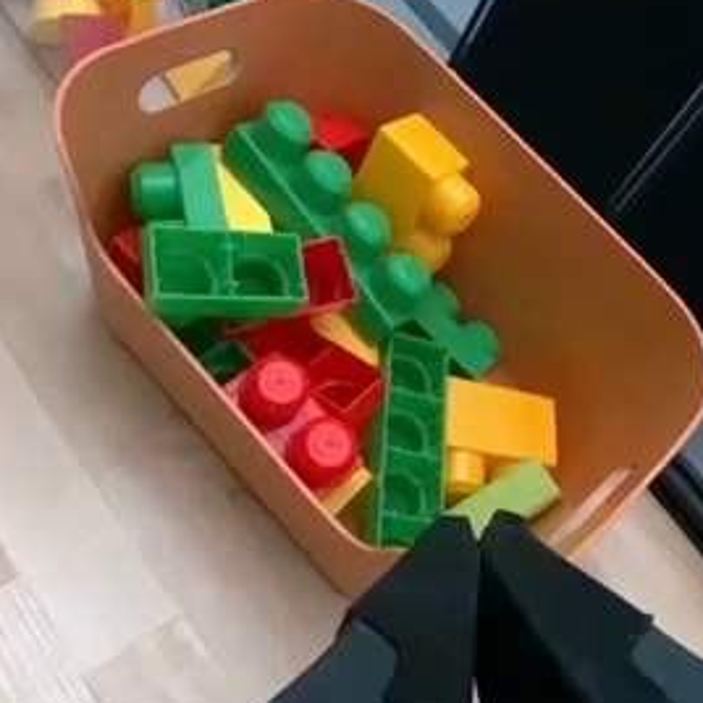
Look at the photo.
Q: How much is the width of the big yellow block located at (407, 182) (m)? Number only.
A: 0.061
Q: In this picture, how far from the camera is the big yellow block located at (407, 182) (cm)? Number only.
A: 41.2
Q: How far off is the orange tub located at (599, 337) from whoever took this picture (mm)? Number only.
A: 415
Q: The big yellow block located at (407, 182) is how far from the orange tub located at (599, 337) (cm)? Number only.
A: 12.0
